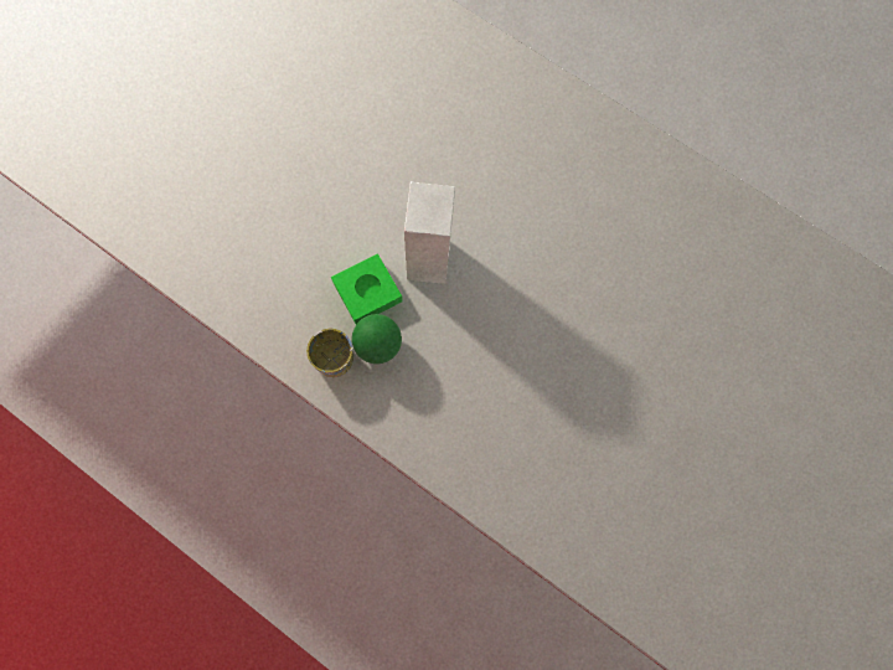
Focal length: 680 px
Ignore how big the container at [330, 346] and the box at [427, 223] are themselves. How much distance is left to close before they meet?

4.2 in

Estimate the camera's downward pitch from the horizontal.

74 deg

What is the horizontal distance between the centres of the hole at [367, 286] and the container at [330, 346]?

3.7 in

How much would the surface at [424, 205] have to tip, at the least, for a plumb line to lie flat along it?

90 deg

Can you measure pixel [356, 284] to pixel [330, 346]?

3.2 in

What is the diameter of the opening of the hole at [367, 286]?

1.2 in

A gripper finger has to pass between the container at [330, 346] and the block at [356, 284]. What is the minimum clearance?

0.9 in

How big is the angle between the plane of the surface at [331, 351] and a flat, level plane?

0 deg

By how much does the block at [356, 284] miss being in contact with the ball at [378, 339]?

0.3 in

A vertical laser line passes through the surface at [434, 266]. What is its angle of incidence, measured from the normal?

90 deg

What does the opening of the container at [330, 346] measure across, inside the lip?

1.9 in

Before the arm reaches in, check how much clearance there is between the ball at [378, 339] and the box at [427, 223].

2.4 in

